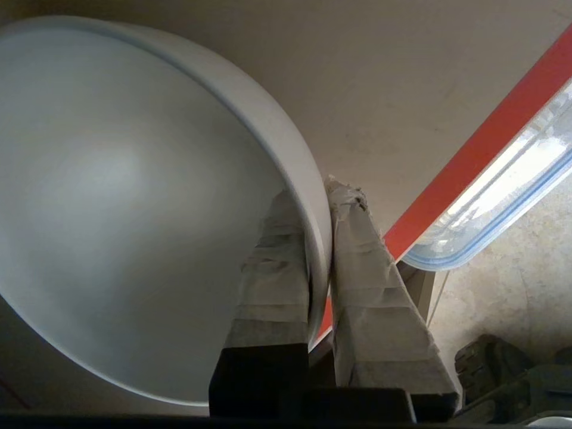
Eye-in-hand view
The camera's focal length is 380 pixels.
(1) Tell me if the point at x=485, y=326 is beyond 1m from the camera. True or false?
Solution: False
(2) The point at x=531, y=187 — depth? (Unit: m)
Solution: 0.277m
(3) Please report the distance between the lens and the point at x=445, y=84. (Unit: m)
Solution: 0.106m
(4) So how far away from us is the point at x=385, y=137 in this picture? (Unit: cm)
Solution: 11.8cm
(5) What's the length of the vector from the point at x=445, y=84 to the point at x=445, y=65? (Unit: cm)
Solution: 0.5cm
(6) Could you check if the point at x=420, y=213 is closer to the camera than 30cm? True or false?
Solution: True
